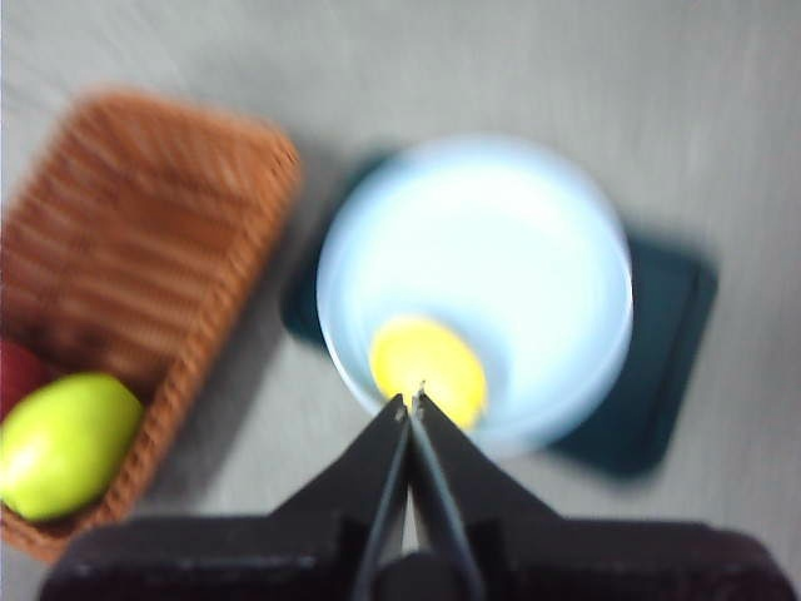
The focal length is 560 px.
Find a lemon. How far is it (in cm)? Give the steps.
Position in the image: (428, 369)
Endpoints: (372, 343), (486, 389)
Size in the image = √((486 − 372)² + (389 − 343)²) = 123 px
True size ≈ 7.3 cm
Depth = focal length × true size ÷ size in the image = 560 × 7.3 ÷ 123 = 33.2 cm
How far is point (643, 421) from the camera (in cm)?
34.8
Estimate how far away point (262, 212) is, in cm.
37.4
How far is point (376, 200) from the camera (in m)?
0.40
